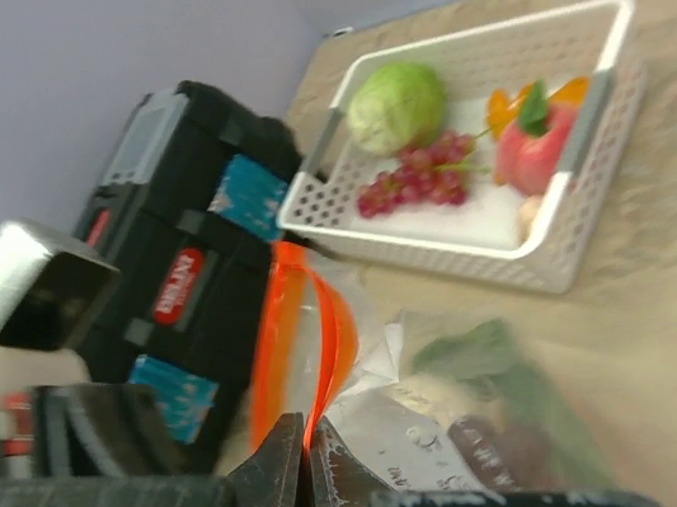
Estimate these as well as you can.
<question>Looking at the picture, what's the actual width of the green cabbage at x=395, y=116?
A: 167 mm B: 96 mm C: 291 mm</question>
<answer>B</answer>
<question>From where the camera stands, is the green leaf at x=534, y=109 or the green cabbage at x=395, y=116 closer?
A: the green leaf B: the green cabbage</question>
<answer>A</answer>
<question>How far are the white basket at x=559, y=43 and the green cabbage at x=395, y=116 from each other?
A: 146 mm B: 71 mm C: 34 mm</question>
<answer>A</answer>
